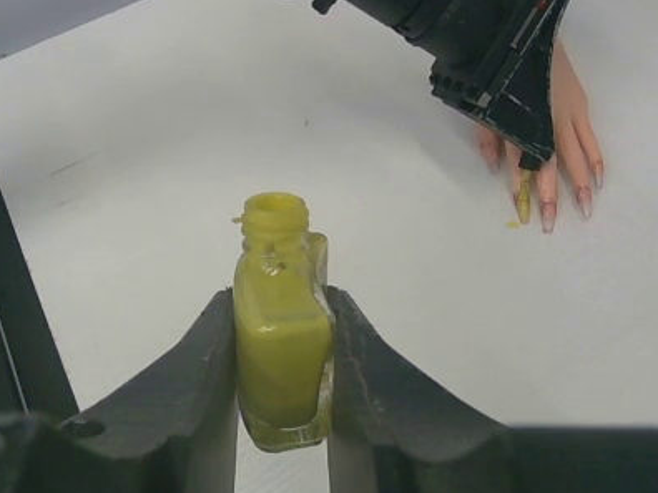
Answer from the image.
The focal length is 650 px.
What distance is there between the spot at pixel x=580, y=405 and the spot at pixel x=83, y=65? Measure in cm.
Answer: 57.3 centimeters
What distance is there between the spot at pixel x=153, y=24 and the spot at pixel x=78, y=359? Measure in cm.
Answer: 40.6 centimeters
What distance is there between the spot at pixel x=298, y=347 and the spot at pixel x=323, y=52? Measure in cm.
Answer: 58.1 centimeters
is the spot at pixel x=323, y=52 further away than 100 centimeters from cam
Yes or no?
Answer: No
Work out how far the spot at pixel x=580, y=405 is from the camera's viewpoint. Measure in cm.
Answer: 42.7 centimeters
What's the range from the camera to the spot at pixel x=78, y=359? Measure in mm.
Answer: 473 millimeters
